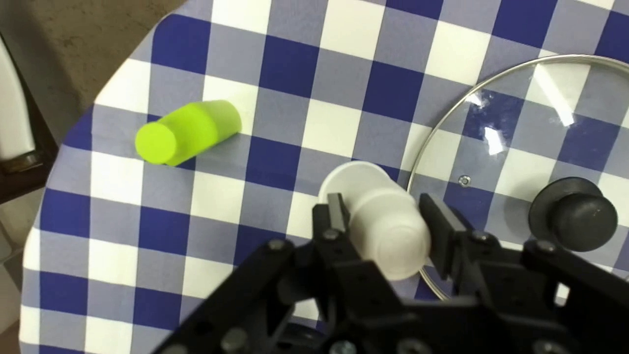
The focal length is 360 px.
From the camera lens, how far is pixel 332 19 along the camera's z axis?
0.279 m

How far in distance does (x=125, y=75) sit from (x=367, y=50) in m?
0.194

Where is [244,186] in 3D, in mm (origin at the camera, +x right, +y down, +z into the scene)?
(-61, 7, 310)

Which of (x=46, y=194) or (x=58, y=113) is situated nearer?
(x=46, y=194)

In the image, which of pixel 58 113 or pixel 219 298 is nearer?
pixel 219 298

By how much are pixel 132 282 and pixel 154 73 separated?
18.8 cm

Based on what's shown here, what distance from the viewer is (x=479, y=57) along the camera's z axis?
28.6 centimetres

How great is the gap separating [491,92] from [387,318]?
264 millimetres

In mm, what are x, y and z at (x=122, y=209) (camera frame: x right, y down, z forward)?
(-168, 27, 314)

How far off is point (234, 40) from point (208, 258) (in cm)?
18.9

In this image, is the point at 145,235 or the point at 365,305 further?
the point at 145,235

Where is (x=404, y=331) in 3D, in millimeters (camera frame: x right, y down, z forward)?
(19, 33, 77)

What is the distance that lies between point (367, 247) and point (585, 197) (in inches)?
8.30

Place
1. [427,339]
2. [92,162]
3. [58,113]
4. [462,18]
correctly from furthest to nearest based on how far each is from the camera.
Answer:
[58,113] > [92,162] > [462,18] > [427,339]

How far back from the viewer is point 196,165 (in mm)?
306

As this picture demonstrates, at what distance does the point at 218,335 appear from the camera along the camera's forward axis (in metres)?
0.084

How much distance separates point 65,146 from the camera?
0.303m

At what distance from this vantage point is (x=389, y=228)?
14.6cm

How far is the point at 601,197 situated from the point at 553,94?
89 millimetres

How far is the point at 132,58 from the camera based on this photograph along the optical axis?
287 mm

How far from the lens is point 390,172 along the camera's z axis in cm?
30.8

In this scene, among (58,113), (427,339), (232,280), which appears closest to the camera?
(427,339)

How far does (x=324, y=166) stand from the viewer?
1.005 ft
